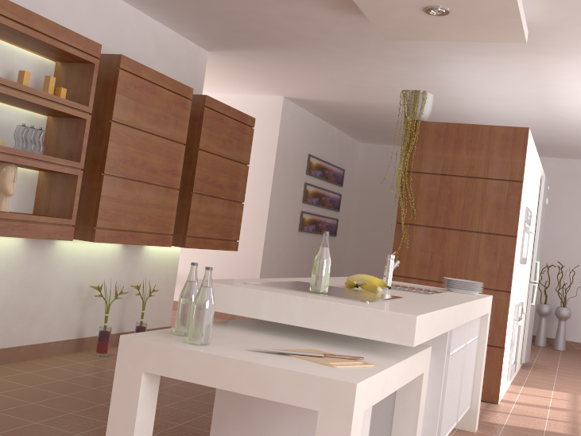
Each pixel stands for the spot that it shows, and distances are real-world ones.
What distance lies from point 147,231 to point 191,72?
5.43ft

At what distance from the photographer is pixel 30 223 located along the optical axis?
154 inches

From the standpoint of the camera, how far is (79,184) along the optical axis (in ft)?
13.9

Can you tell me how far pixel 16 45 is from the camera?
4.06 metres

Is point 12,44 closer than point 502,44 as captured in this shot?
Yes

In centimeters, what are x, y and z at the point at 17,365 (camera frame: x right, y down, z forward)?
(-167, 90, 438)

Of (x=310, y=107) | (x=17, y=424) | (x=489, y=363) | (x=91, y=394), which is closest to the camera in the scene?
(x=17, y=424)

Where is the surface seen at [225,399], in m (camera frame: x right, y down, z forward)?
(-0.23, 0.63, 2.49)

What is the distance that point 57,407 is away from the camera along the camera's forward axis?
3585mm

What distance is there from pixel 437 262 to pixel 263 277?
2895 mm

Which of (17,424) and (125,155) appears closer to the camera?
(17,424)

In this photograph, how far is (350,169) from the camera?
10127mm

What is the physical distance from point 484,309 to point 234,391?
2.32m

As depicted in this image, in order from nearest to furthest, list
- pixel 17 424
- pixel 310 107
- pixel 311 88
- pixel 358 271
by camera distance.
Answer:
pixel 17 424
pixel 311 88
pixel 310 107
pixel 358 271

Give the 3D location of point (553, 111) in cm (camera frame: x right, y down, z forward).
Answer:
(252, -102, 667)

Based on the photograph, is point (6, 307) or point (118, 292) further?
point (118, 292)

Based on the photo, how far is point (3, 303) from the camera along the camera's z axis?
170 inches

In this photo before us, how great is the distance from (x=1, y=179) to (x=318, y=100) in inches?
172

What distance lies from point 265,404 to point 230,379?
0.51 m

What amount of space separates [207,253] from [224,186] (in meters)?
2.15

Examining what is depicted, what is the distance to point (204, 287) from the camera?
2116mm

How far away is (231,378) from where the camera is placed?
6.45 ft

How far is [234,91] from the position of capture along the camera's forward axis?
7776 mm
